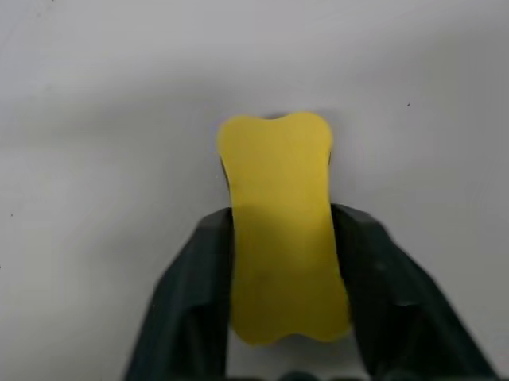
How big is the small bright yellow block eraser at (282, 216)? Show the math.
Physical size ≈ 6.2 cm
Endpoints: (275, 119), (291, 333)
Size in the image = √((291 − 275)² + (333 − 119)²) = 215 px
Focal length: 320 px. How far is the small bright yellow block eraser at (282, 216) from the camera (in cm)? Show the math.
Distance = focal length × physical size / size in the image = 320 × 6.2 / 215 = 9.2 cm
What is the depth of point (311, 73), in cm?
11.6
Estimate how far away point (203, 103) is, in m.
0.12
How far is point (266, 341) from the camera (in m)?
0.09
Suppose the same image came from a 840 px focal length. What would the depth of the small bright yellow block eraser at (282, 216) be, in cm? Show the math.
Distance = focal length × physical size / size in the image = 840 × 6.2 / 215 = 24.2 cm
